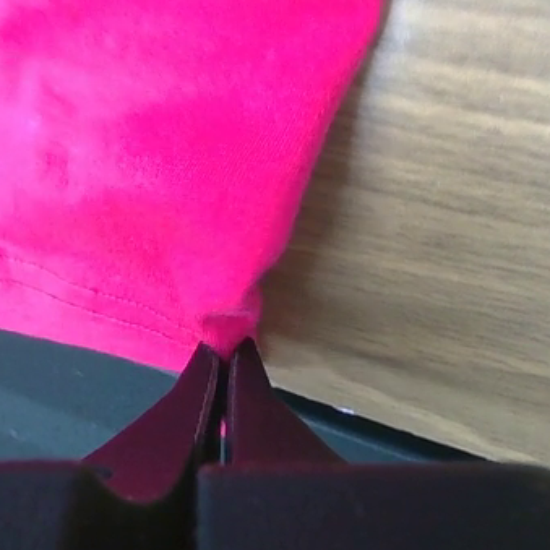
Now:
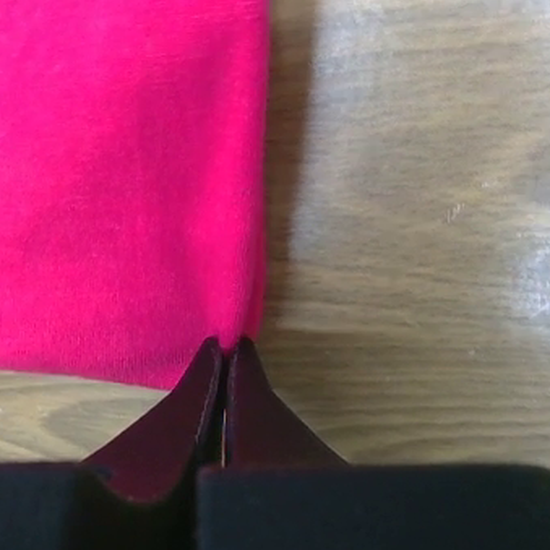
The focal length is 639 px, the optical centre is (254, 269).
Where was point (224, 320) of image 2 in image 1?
moved
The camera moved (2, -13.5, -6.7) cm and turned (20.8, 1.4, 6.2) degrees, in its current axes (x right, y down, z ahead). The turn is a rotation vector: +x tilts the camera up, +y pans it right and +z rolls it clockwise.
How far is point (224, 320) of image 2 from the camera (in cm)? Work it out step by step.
In image 1: it moved, so can't triangulate
Depth by eye ~ 14.4 cm
